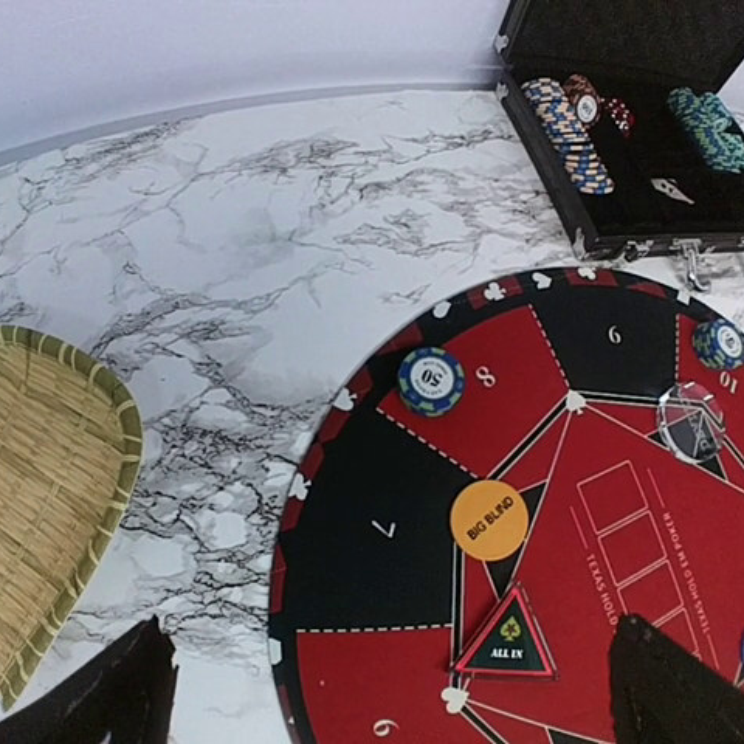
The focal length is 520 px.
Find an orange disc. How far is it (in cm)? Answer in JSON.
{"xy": [490, 520], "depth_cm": 30.1}
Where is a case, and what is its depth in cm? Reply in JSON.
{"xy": [639, 50], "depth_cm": 41.3}
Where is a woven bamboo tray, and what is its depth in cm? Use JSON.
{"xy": [14, 479], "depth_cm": 26.7}
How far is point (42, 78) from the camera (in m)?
0.324
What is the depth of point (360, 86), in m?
0.427
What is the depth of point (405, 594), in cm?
28.1
